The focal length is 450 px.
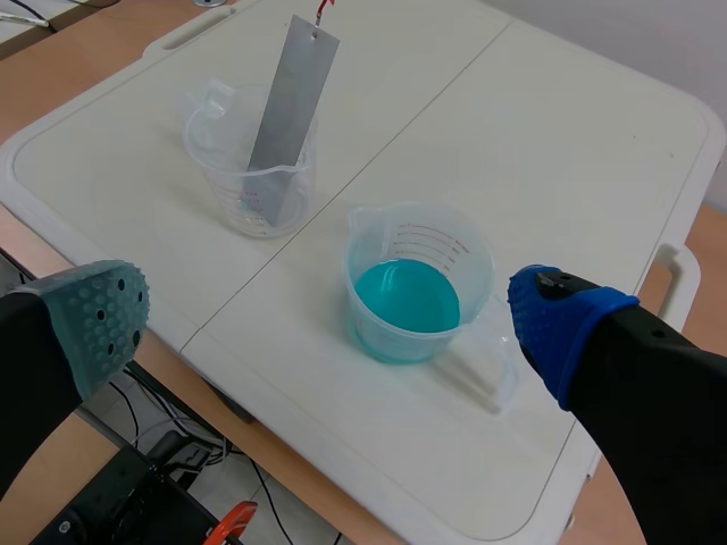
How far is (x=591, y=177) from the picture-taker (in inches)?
17.60

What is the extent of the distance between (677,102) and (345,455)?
545 millimetres

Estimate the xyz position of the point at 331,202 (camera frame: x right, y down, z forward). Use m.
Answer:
(-0.035, -0.060, 0.401)

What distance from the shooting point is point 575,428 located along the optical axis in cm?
32.4

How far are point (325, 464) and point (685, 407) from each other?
0.879 feet

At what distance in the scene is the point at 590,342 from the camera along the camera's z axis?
0.087 metres

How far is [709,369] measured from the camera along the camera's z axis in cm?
6.2

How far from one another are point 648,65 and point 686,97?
133mm

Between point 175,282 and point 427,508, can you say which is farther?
point 175,282

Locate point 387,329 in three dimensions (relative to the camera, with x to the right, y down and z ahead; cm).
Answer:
(1.0, 3.5, 25.7)

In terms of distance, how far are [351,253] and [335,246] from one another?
8.5cm

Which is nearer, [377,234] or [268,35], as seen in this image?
[377,234]

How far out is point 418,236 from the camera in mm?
317

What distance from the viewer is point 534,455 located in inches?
12.26

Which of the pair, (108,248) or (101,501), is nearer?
(108,248)

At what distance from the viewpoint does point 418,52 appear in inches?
20.23

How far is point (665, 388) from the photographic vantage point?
2.72 inches

